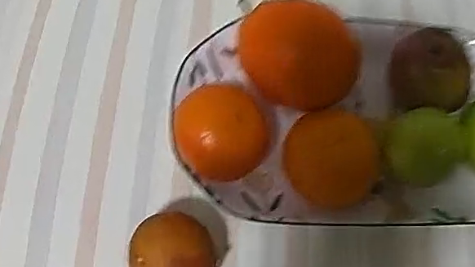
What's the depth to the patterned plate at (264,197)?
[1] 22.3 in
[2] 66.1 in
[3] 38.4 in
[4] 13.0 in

4

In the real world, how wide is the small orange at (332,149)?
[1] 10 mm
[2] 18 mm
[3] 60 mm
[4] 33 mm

3

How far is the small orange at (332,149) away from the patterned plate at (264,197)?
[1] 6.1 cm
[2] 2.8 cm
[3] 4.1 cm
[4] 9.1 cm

1

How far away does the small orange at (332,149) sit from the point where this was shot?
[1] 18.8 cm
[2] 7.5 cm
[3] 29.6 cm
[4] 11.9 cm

3

